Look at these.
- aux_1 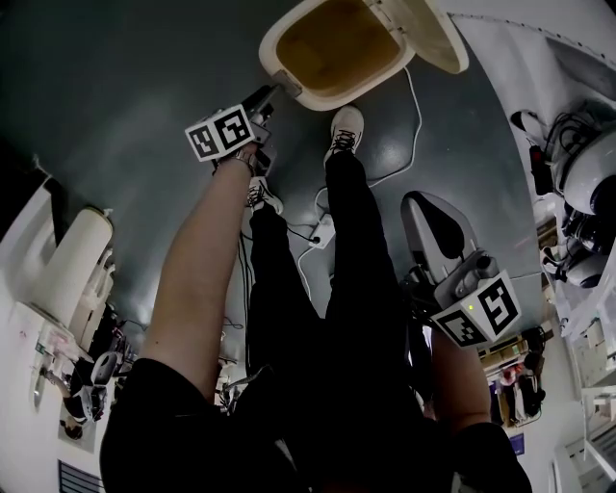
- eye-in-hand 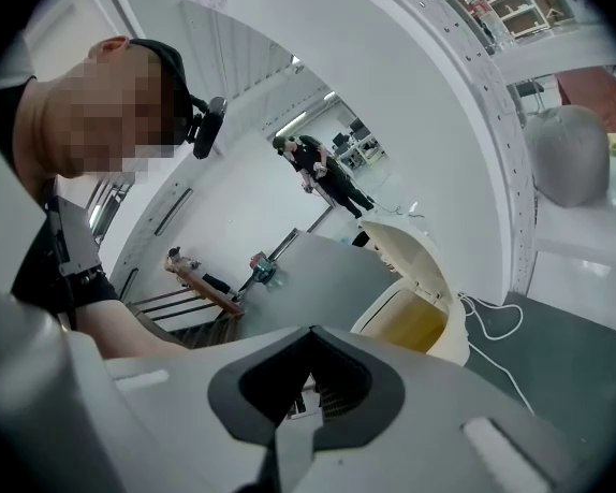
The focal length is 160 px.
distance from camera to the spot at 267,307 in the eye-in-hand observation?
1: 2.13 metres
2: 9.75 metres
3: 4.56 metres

1

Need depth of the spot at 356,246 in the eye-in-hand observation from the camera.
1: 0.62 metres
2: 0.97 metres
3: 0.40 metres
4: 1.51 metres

4

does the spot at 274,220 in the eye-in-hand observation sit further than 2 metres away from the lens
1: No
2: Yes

2

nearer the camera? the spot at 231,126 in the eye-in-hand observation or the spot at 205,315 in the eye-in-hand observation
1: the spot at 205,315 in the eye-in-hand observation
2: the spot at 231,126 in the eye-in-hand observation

2

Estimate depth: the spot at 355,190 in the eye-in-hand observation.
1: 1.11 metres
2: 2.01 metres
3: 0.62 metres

2

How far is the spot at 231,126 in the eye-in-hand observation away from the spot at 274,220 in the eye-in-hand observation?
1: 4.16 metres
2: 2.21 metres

2

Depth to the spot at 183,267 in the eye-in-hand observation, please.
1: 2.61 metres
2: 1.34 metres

1

